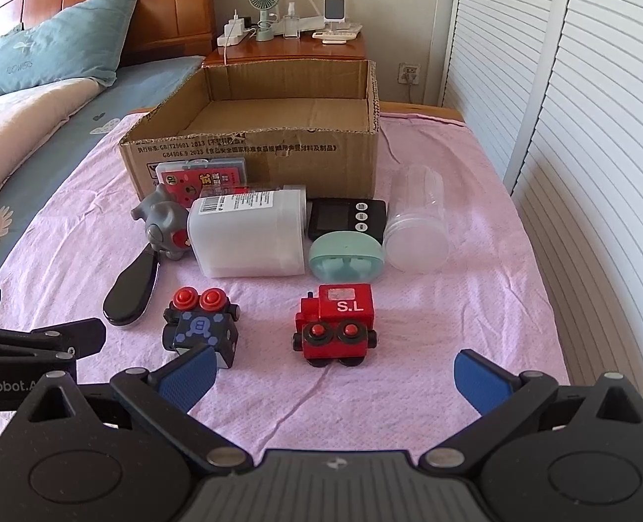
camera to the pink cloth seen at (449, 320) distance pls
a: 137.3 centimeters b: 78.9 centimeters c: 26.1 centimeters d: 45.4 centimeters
c
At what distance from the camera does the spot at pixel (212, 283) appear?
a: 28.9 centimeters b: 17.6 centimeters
a
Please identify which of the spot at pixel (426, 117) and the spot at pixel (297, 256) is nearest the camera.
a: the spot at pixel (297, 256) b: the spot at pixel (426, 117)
a
